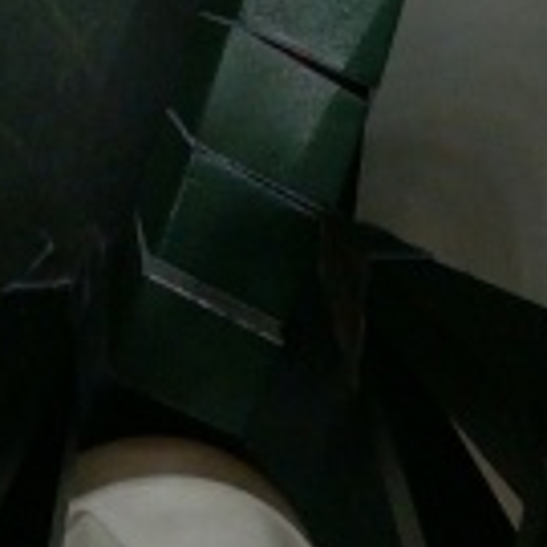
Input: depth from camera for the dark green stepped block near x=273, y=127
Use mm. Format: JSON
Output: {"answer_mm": 142}
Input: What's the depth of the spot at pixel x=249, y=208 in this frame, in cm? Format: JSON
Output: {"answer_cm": 14.4}
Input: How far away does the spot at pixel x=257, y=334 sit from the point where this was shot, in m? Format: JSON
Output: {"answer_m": 0.150}
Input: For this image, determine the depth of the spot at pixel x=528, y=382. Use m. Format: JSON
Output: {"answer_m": 0.085}
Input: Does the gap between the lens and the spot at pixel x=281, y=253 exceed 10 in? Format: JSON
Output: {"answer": false}
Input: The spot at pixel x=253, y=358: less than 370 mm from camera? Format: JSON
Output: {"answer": true}
